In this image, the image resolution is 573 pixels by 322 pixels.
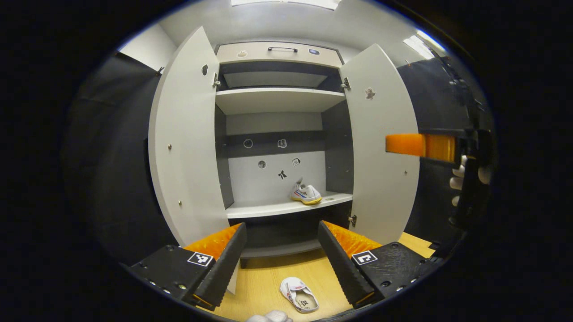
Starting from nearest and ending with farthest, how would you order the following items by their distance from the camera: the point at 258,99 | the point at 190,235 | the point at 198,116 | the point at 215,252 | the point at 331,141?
1. the point at 215,252
2. the point at 190,235
3. the point at 198,116
4. the point at 258,99
5. the point at 331,141

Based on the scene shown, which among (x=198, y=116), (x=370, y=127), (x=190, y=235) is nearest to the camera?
(x=190, y=235)

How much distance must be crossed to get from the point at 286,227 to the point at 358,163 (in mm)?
455

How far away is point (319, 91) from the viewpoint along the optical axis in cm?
43.9

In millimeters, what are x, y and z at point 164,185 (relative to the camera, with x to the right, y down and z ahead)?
(-168, 34, 143)

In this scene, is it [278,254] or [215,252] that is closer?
[215,252]

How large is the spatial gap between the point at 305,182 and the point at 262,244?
41.0cm

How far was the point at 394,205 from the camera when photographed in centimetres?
29.5

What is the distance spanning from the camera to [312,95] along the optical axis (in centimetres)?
45.8

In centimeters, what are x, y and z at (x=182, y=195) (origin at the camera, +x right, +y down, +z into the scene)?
(-17.5, 6.0, 19.1)

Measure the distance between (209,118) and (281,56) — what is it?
1.241 ft

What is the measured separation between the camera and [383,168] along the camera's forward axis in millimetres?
339

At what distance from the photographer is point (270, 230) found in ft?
1.954

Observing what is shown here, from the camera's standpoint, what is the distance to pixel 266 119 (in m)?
0.666

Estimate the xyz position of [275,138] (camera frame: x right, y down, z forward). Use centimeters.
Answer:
(-4.8, -14.0, 68.3)

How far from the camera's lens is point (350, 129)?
18.99 inches

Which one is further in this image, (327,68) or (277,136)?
(277,136)

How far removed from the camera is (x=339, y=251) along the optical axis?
0.084 m

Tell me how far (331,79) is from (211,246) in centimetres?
73.2

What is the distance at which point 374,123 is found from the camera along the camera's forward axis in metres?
0.352

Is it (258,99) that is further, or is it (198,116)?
(258,99)

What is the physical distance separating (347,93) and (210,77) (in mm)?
473

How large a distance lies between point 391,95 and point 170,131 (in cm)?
49.6
